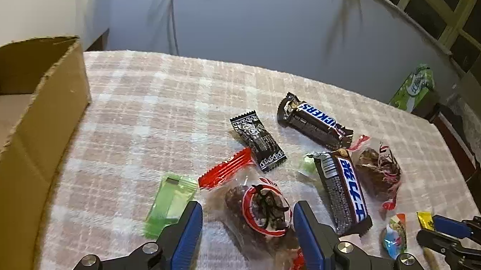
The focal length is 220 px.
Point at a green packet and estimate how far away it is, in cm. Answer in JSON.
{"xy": [176, 190], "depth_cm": 13.4}
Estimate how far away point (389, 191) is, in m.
0.17
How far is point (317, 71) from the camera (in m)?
0.71
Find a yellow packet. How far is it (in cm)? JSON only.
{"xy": [425, 217], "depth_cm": 18.2}
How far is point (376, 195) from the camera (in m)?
0.18
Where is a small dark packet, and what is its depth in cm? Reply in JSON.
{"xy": [269, 155], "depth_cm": 17.2}
